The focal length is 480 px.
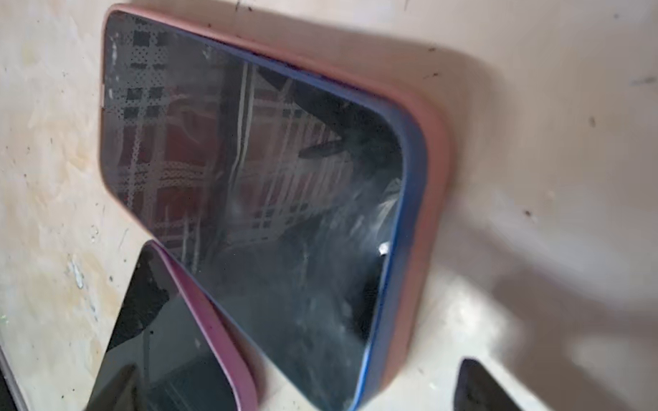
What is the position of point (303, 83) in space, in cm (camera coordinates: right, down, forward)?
(-0.6, -2.7, 10.9)

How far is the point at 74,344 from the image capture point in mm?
279

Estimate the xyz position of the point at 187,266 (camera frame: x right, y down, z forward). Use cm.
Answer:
(-4.6, 1.7, 15.7)

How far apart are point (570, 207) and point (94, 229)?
0.21 metres

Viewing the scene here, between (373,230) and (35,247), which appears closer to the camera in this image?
(373,230)

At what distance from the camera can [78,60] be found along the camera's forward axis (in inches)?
8.50

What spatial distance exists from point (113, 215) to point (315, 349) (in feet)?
0.46

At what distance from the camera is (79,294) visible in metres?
0.26

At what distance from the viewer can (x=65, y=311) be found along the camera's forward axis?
280 mm

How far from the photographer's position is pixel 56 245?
273 millimetres

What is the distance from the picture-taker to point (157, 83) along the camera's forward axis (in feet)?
0.50

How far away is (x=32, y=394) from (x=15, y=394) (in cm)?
4.2

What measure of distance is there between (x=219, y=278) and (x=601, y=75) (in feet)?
0.35

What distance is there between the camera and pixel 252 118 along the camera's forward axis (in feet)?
0.40

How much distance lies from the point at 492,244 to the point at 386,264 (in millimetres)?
23

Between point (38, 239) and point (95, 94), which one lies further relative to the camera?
point (38, 239)

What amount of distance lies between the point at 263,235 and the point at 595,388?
0.08 m

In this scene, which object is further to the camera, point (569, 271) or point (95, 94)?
point (95, 94)

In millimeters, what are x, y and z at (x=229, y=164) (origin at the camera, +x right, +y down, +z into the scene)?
(-28, -11, 133)

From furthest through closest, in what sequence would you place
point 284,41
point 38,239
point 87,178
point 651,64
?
point 38,239
point 87,178
point 284,41
point 651,64

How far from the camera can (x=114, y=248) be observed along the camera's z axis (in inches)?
8.85

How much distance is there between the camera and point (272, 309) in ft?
0.43

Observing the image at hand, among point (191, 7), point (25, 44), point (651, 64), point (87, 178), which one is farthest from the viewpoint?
point (25, 44)
